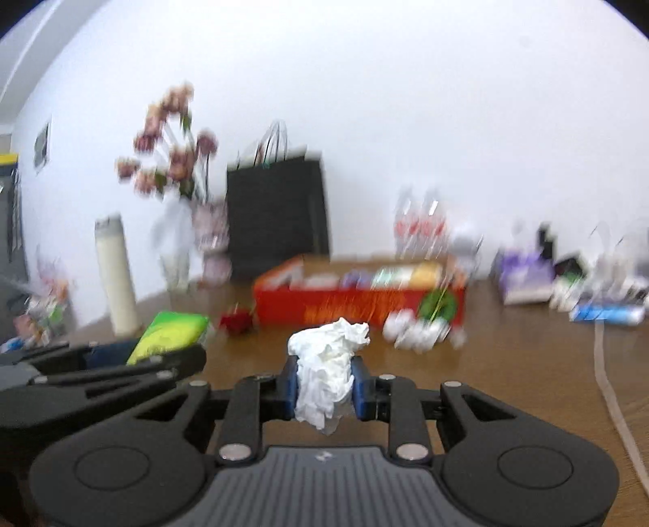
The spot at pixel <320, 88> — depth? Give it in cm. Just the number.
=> 69.7
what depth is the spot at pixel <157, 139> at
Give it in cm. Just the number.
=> 63.1
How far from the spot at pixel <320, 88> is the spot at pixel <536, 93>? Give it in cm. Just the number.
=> 60.0
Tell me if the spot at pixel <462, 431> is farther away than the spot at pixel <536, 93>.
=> no
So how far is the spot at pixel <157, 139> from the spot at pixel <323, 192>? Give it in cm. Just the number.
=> 47.8
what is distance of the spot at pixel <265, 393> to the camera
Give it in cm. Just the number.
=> 9.7
